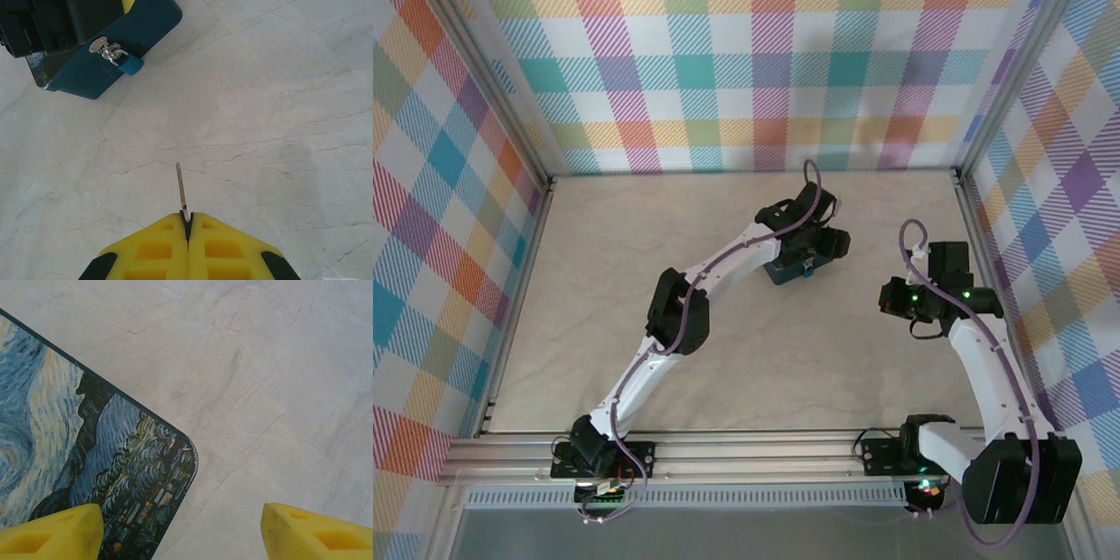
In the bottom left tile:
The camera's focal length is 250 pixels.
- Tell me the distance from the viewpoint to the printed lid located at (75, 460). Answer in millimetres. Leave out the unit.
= 95
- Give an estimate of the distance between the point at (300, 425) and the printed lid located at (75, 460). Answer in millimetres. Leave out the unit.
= 203
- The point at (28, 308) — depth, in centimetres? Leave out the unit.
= 17.2
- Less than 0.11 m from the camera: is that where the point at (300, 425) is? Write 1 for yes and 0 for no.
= 0
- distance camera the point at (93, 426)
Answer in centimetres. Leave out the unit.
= 9.9
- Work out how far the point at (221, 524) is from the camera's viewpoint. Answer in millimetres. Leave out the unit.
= 188
